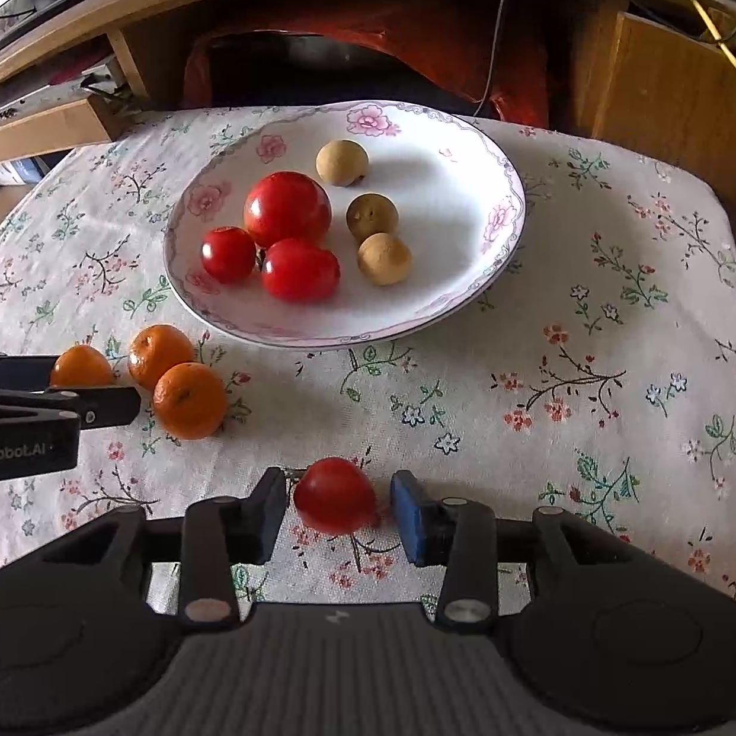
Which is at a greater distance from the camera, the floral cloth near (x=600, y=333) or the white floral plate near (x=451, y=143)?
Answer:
white floral plate
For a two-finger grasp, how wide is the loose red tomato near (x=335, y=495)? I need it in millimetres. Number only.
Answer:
25
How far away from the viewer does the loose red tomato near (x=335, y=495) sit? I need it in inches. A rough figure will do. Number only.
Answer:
5
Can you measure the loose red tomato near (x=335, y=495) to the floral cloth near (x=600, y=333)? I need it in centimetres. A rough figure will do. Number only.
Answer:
14
